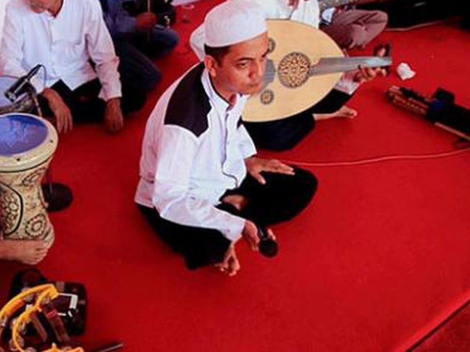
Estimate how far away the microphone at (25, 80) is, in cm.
248.4
